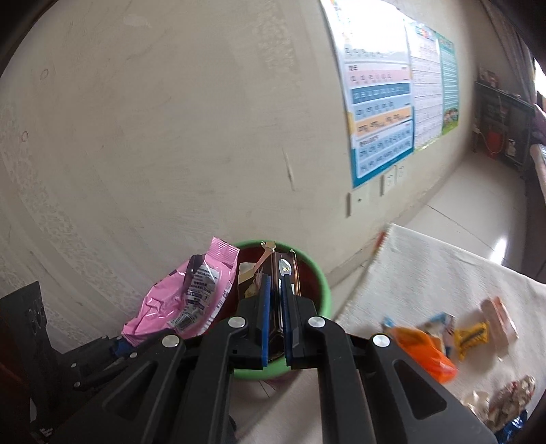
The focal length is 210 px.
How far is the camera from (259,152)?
1.272 ft

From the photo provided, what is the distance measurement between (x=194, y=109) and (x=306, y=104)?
22.7 centimetres

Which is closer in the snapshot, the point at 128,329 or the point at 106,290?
the point at 128,329

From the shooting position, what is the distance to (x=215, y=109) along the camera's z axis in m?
0.303

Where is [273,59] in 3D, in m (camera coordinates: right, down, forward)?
(0.000, -0.314, 0.293)

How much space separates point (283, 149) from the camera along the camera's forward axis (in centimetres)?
40.9

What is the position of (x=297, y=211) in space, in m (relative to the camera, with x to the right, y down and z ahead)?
(0.060, -0.046, 0.518)

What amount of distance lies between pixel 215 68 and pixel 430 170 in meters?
1.090

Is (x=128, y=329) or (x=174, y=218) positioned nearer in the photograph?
(x=128, y=329)

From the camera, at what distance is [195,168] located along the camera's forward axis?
342 millimetres

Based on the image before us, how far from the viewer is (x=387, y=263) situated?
31.6 cm

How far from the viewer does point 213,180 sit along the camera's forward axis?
14.63 inches

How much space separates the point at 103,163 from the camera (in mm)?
246

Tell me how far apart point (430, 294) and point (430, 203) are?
39.95 inches

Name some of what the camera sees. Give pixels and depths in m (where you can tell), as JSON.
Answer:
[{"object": "orange wrapper", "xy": [423, 348], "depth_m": 0.151}, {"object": "pink box", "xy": [498, 314]}, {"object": "dark brown carton", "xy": [285, 270]}, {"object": "yellow wrapper", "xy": [473, 338]}, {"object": "table", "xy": [437, 273], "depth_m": 0.269}]

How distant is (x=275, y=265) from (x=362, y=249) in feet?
2.488

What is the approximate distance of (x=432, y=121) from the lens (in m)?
0.652

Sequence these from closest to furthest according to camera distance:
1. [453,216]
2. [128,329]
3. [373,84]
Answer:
[128,329] → [373,84] → [453,216]
